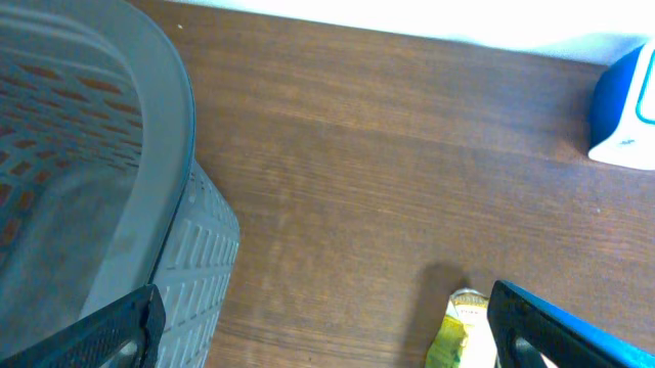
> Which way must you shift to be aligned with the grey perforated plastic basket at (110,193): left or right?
left
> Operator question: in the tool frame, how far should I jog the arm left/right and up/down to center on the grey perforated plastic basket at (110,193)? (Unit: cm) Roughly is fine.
left: 25, then down: 11
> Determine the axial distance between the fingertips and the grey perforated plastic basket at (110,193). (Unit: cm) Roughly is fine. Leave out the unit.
27
